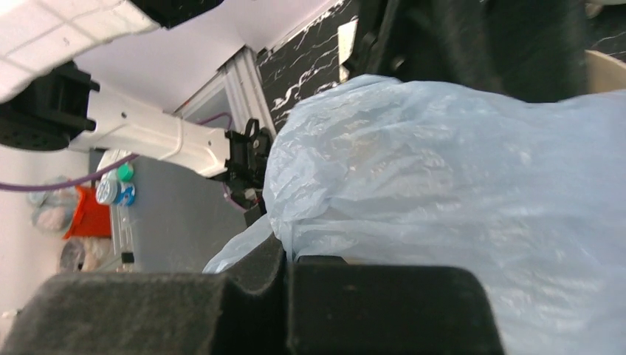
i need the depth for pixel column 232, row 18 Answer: 660 millimetres
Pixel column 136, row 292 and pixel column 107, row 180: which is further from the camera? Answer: pixel column 107, row 180
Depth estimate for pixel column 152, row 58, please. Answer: 677 millimetres
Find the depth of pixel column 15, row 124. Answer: 285 millimetres
